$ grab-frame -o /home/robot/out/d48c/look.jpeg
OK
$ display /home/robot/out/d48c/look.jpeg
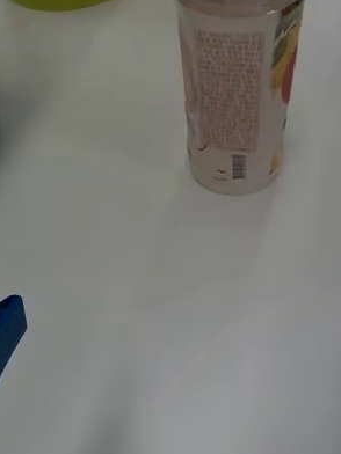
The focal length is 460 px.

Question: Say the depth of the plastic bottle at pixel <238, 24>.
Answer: Approx. 0.202 metres

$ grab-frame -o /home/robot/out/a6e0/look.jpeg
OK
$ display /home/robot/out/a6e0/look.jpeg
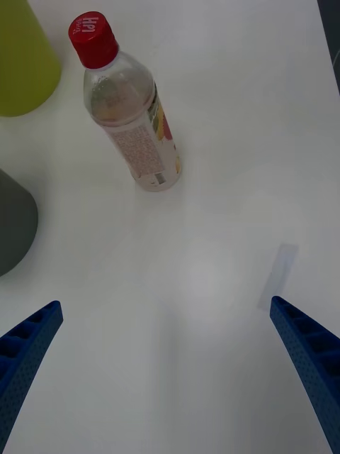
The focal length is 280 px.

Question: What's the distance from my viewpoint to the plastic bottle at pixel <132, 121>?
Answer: Approx. 0.247 metres

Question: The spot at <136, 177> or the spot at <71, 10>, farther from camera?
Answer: The spot at <71, 10>

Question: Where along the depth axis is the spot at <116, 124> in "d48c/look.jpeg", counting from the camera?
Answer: Approx. 0.350 metres

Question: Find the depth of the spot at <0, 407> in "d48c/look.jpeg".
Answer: Approx. 0.248 metres

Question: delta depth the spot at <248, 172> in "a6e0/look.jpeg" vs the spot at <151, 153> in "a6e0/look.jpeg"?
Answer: Approx. 0.054 metres

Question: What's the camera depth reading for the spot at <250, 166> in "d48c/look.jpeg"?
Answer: Approx. 0.287 metres

